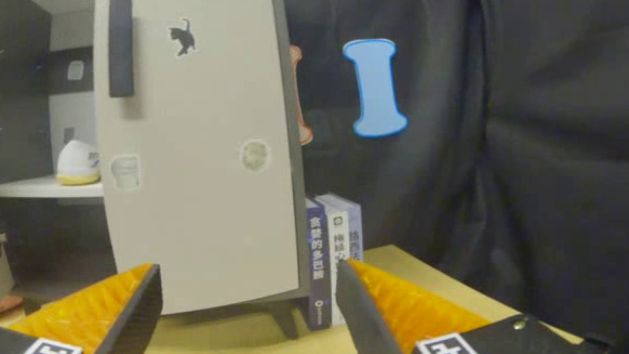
Compare the depth of the white-and-yellow shoe and the point at (x=403, y=330). Which is farther? Answer in a sentence. If something is missing from the image, reply "unknown".
Answer: When the white-and-yellow shoe and the point at (x=403, y=330) are compared by camera distance, the farther is the white-and-yellow shoe.
